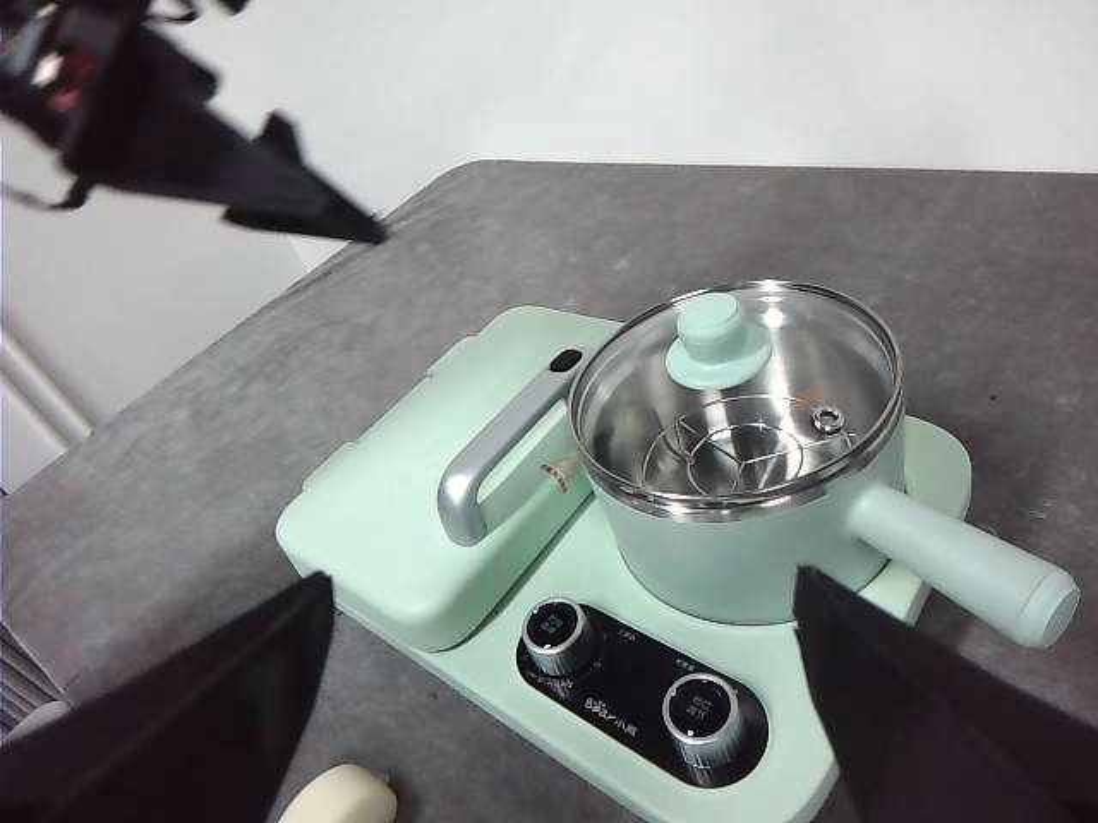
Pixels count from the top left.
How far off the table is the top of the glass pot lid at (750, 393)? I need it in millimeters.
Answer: It reaches 187 millimetres.
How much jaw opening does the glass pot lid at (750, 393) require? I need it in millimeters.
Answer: Looks like 100 millimetres.
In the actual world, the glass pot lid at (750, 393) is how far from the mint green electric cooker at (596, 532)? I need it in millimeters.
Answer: The distance is about 139 millimetres.
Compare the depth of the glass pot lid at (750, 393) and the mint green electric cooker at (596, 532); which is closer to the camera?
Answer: The glass pot lid, by the look of it.
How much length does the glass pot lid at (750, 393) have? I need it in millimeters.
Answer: About 151 millimetres, I think.
